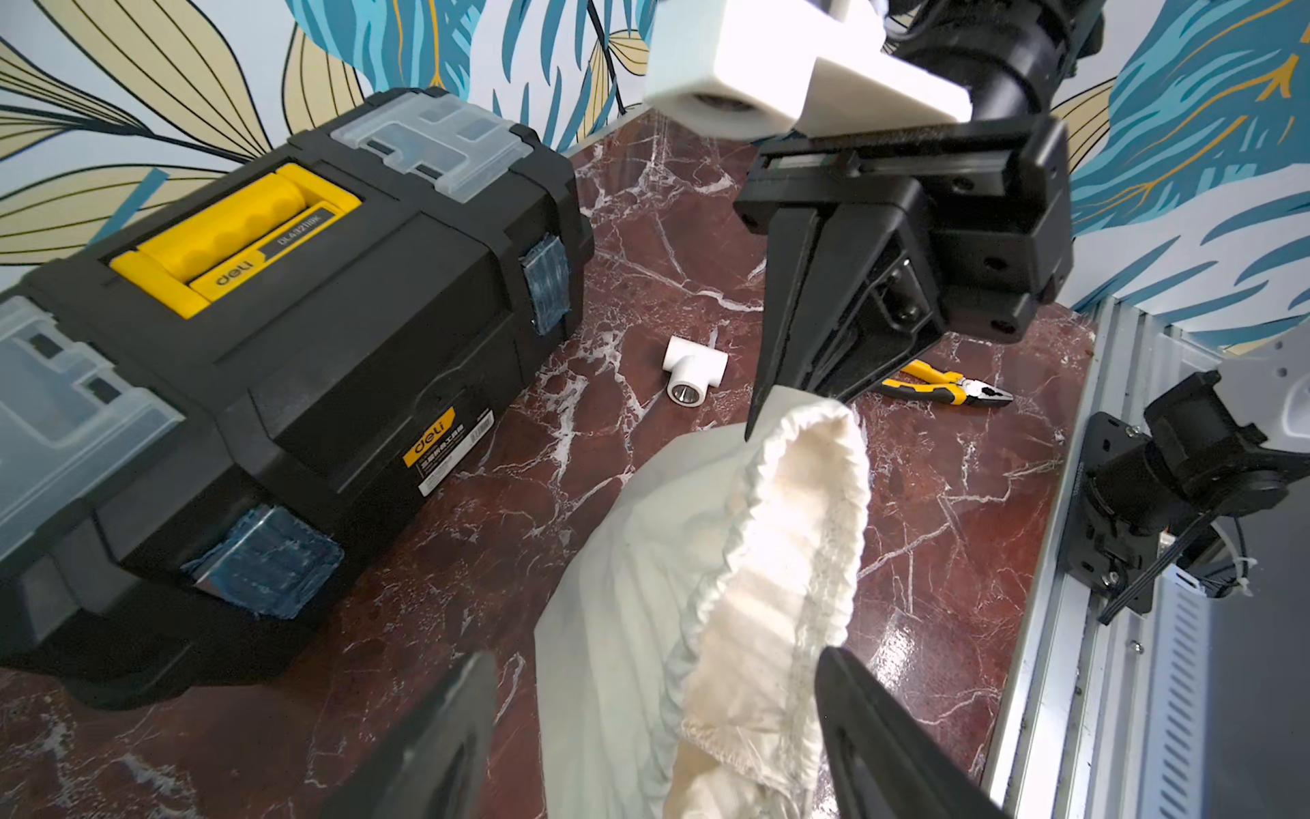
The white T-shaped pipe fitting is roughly 6.0 centimetres across.
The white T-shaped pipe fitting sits 44.9 centimetres from the camera.
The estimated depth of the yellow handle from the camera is 29.1 centimetres.
